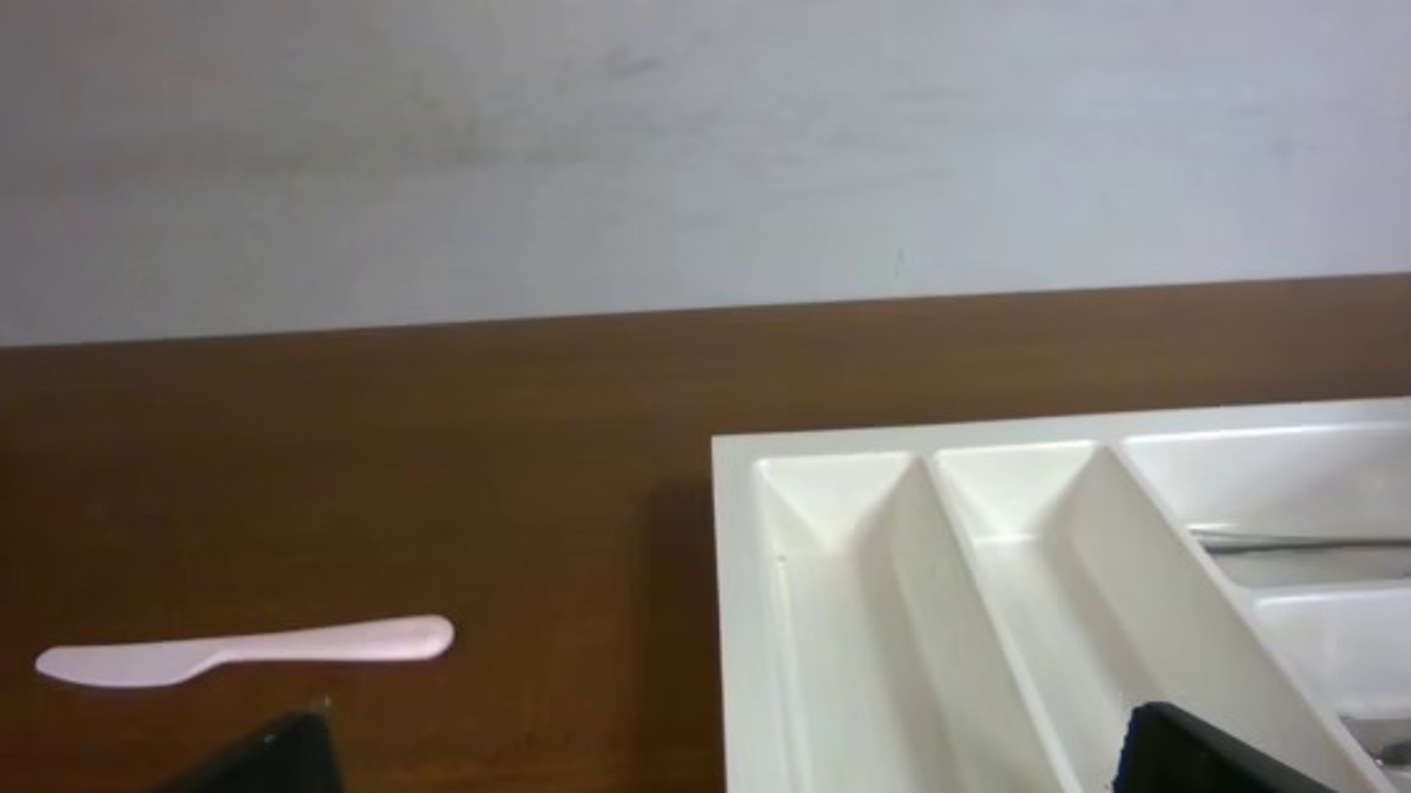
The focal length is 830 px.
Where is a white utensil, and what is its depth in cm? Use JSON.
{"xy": [413, 636], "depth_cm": 34.1}
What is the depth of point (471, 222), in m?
0.58
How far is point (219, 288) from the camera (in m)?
0.59
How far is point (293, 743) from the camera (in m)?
0.09
